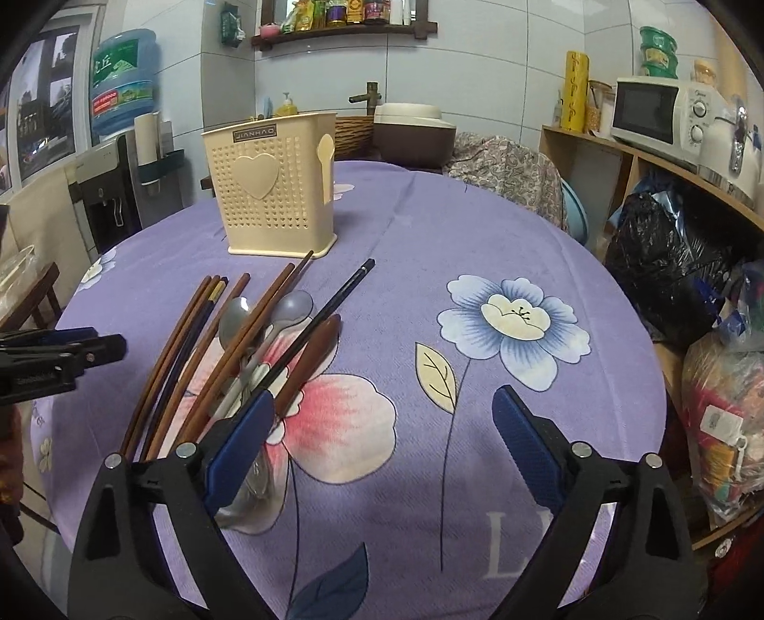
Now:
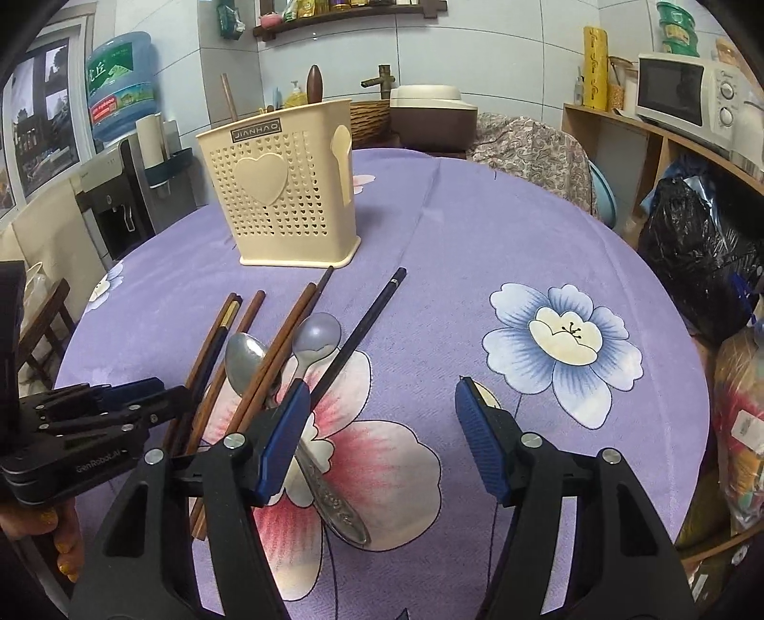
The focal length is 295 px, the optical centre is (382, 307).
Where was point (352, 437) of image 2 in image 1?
[319, 386]
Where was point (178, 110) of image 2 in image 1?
[174, 111]
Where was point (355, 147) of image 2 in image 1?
[337, 157]
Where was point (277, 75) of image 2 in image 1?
[270, 85]
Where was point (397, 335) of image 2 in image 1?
[362, 310]
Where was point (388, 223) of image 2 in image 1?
[362, 225]
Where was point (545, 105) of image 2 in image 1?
[524, 127]
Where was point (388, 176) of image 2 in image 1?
[366, 186]
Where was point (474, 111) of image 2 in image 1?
[452, 130]
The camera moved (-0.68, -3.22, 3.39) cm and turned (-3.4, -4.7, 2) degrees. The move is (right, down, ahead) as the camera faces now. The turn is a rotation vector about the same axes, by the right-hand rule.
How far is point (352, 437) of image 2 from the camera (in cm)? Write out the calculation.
In image 1: (319, 386)
Lens distortion: too large to triangulate
Depth by eye ≈ 15.4 cm
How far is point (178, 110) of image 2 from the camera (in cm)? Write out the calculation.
In image 1: (174, 111)
Lens distortion: too large to triangulate
Depth by eye ≈ 66.1 cm
